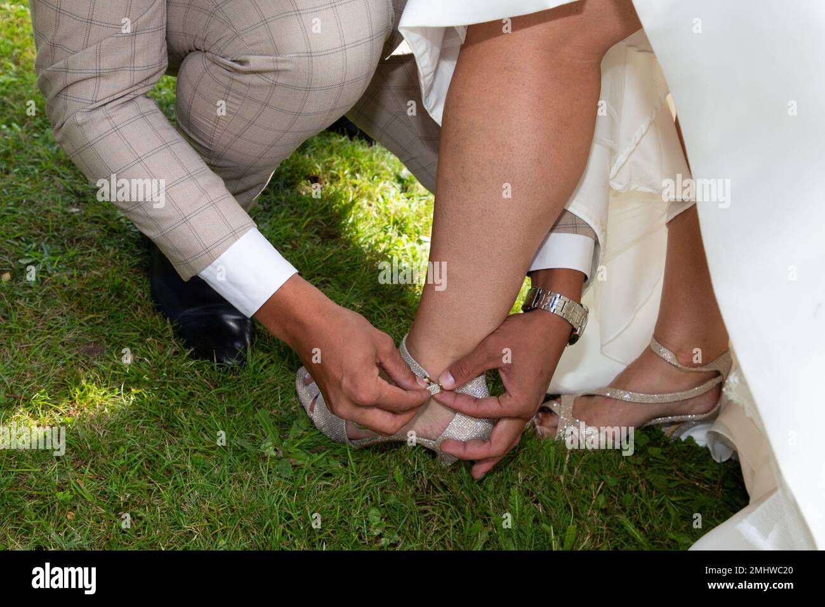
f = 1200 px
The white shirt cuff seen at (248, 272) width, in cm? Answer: 7.3 cm, roughly.
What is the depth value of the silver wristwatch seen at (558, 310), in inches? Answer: 50.0 in.
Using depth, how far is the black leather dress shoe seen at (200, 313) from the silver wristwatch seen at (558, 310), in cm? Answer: Approximately 42.0 cm.
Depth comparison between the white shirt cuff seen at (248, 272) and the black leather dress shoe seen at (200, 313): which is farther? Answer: The black leather dress shoe is further away.
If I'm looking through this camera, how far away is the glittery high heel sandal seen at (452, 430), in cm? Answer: Estimated at 127.7 cm.
